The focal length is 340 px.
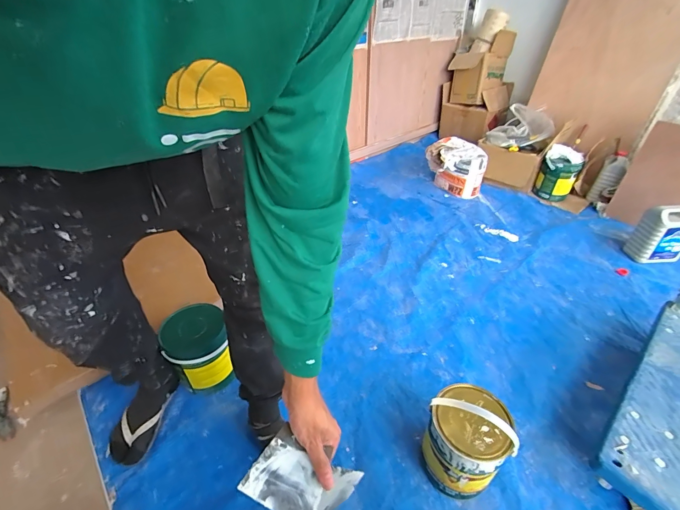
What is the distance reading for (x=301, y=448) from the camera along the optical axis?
48.8 centimetres

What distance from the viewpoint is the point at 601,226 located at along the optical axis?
1713mm

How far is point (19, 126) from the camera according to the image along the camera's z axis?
239mm

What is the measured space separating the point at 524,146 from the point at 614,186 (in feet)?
1.480

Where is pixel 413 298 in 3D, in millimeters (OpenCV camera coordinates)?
(266, 158, 1244)

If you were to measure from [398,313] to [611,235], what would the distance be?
1200 mm

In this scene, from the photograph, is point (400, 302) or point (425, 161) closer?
point (400, 302)

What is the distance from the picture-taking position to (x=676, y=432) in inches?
29.08

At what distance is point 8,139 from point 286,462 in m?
0.471

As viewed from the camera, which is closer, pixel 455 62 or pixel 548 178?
pixel 548 178

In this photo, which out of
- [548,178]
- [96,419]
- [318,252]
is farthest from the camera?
[548,178]

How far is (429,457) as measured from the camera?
2.474ft

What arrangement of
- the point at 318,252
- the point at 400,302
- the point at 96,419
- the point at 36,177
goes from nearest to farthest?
the point at 318,252
the point at 36,177
the point at 96,419
the point at 400,302

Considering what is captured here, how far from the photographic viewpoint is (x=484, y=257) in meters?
1.461

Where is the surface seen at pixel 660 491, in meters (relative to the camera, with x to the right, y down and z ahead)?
(0.591, 0.437, 0.631)

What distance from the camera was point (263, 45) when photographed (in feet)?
0.730

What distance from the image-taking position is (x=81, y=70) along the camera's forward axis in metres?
0.194

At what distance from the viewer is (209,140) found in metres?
0.300

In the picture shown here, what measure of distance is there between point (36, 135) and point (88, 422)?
0.972 m

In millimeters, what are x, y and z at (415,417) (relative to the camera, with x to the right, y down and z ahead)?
(204, 435, 919)

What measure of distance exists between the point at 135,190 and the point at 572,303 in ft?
4.547

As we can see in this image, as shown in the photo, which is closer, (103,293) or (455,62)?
(103,293)

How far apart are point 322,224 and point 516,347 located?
96.0cm
